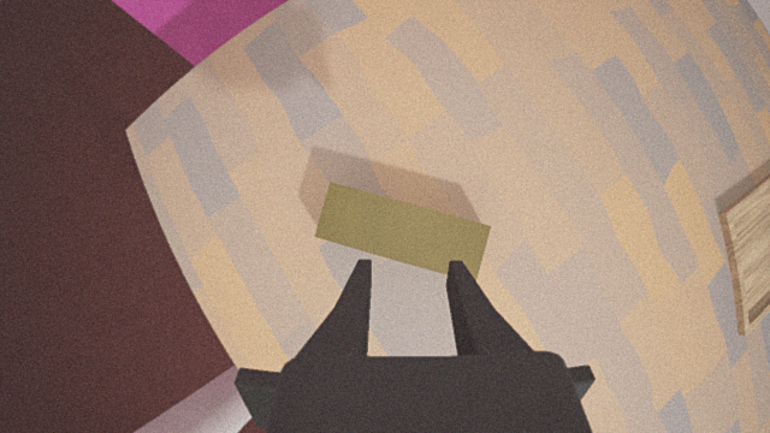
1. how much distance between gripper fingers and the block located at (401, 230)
Approximately 0.075m
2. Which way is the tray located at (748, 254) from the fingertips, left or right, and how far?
Right 0.326m
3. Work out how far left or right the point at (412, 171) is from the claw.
Right 0.007m
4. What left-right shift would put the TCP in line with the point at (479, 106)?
Right 0.055m
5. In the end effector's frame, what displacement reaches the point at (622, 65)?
Right 0.182m, then up 0.083m, then forward 0.150m
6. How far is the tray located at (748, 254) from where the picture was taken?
Approximately 0.199m
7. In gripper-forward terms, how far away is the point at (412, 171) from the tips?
Approximately 0.110m
